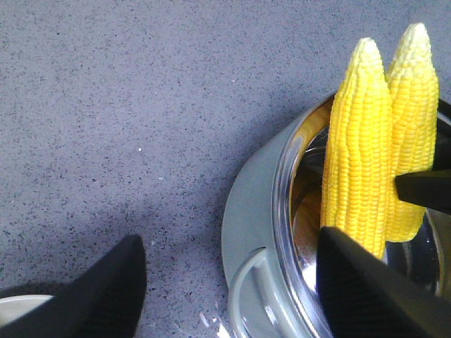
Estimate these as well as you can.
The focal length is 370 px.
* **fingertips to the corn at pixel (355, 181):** 17.3 cm.
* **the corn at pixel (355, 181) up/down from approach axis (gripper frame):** Down by 3.9 cm.
